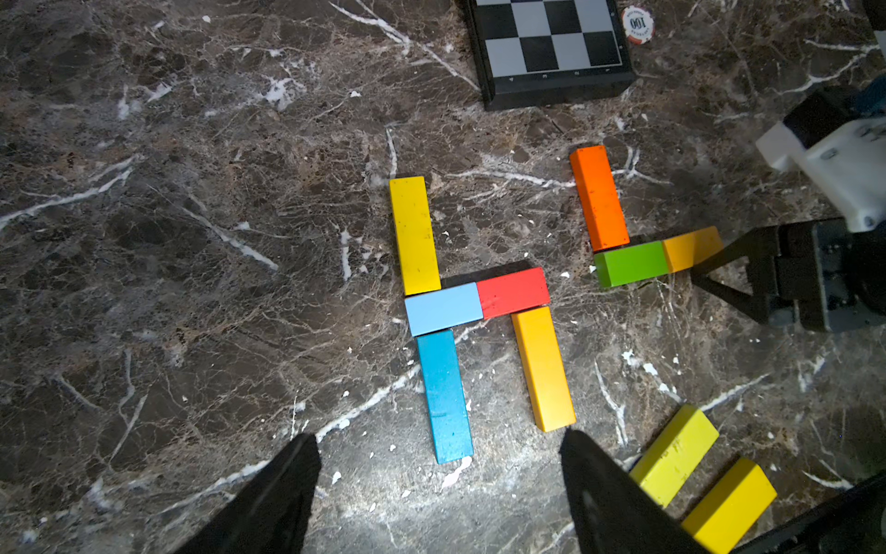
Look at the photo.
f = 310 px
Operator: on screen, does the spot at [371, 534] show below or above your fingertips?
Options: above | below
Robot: below
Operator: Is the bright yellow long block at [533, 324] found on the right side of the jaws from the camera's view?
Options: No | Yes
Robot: Yes
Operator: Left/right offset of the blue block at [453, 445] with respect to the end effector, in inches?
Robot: right 0.5 inches
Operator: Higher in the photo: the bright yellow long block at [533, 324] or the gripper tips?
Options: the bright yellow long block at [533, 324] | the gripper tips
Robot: the bright yellow long block at [533, 324]
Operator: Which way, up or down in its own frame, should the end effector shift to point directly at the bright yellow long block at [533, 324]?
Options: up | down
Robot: down
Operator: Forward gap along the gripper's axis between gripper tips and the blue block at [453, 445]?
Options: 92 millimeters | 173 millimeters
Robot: 92 millimeters
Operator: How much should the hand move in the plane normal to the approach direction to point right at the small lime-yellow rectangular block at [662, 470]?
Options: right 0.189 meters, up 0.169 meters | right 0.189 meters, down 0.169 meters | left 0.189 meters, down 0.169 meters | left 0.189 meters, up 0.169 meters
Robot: right 0.189 meters, down 0.169 meters
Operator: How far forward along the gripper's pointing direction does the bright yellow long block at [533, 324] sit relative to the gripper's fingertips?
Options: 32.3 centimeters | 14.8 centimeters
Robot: 14.8 centimeters
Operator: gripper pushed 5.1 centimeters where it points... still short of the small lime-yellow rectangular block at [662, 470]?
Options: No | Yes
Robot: Yes
